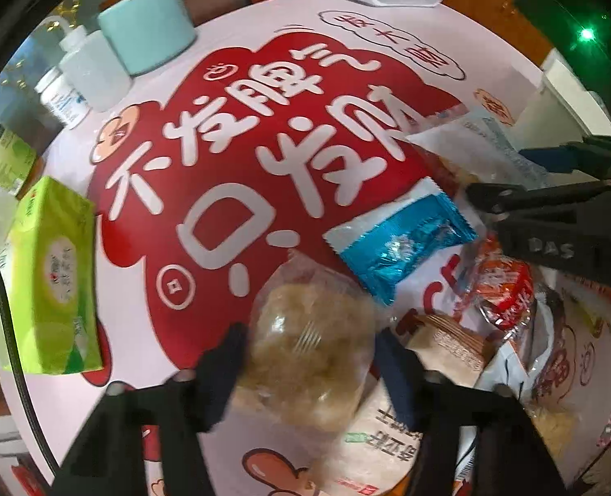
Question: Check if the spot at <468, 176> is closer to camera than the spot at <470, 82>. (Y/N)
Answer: Y

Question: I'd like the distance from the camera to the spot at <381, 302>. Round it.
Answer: around 12 cm

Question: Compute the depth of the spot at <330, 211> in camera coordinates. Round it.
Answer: around 15 cm

